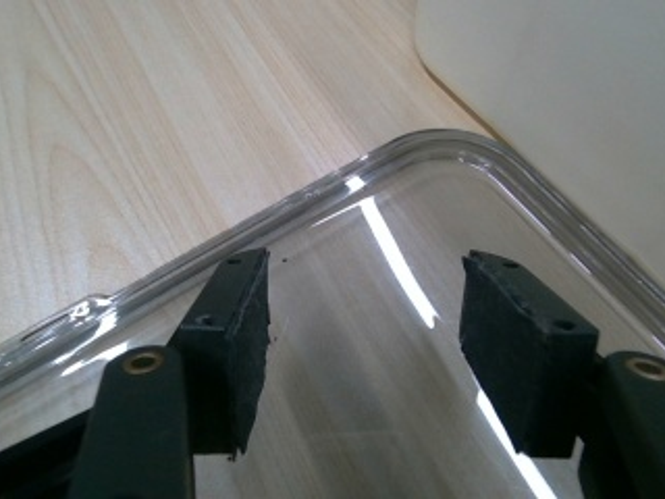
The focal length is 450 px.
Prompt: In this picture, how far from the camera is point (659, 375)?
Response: Approx. 62mm.

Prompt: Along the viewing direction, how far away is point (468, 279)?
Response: Approx. 90mm.

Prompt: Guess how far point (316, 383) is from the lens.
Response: Approx. 118mm.

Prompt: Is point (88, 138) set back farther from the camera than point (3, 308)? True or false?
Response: True.

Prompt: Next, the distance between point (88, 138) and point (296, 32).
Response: Approx. 87mm.

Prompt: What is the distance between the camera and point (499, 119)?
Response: Approx. 147mm.

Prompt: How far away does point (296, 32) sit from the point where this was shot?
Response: Approx. 176mm.

